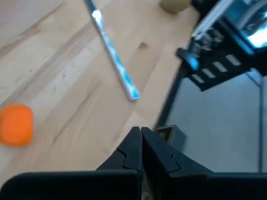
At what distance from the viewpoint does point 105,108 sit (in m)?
0.26

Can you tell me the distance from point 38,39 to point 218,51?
0.52 metres

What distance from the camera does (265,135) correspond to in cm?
229.1

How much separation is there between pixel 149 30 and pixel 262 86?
303.5 centimetres

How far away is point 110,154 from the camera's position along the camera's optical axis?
238 mm

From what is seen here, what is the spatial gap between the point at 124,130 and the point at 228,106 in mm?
2145

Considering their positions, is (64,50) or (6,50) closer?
(6,50)

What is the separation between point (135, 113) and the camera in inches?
11.10

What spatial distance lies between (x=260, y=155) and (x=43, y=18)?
2.53 meters

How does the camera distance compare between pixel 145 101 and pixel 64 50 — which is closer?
pixel 64 50

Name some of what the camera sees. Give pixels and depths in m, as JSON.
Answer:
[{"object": "knife", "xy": [111, 54], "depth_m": 0.291}]

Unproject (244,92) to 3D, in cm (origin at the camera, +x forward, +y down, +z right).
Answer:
(241.8, -9.7, 144.7)

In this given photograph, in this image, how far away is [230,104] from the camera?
2134mm

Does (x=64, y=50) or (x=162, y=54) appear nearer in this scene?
(x=64, y=50)

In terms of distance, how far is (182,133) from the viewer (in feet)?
0.81

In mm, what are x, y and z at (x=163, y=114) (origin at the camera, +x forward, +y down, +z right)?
(312, 25, 50)

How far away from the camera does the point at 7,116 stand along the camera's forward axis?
0.16 m

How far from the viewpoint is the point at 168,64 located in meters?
0.37
